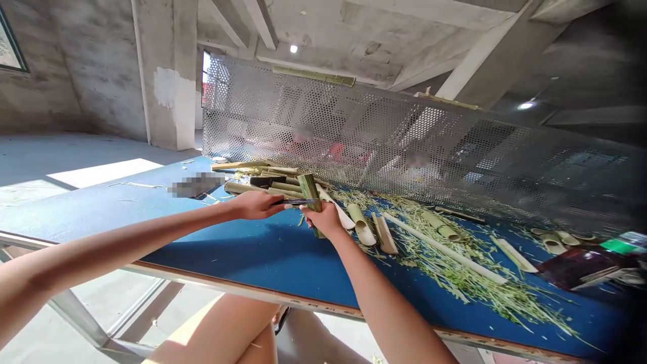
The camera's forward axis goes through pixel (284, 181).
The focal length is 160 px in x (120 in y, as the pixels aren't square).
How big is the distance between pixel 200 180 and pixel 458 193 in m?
1.676

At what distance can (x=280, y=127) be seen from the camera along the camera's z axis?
1.506 metres

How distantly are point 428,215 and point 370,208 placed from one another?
0.857ft

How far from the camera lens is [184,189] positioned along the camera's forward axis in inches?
17.24

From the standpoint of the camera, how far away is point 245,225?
353mm

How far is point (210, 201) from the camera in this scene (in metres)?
0.412

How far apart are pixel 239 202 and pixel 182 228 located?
100 mm

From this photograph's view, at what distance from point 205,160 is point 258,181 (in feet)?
1.024

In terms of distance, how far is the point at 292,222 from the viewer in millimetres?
395

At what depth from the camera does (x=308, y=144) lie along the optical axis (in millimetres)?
1357

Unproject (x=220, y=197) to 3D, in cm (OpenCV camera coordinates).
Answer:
(-17.4, 5.8, 43.5)

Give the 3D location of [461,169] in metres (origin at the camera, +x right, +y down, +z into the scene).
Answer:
(1.818, -0.158, 1.649)

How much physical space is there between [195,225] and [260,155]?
86.3 centimetres

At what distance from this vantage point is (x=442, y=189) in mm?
1166

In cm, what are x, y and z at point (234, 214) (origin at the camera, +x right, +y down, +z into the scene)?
(-9.1, 8.1, 29.0)

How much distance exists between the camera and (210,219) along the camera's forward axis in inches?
10.77

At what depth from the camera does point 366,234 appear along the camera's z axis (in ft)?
1.324
